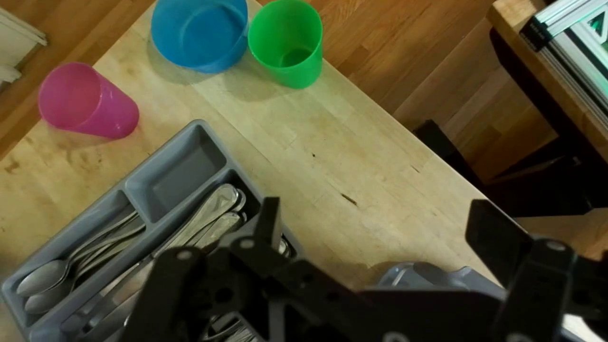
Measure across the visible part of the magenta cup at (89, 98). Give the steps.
Physical span ≈ 7.0 cm
Endpoints: (83, 133), (95, 70)
Span in the image = √((95 − 83)² + (133 − 70)²) = 64 px
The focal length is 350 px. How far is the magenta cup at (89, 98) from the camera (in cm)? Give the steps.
Distance = focal length × physical span ÷ span in the image = 350 × 7.0 ÷ 64 = 38.3 cm
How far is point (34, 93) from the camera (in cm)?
153.7
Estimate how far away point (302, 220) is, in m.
0.406
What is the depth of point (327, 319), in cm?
7.7
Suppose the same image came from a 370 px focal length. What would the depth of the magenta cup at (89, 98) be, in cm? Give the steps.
Distance = focal length × physical span ÷ span in the image = 370 × 7.0 ÷ 64 = 40.5 cm
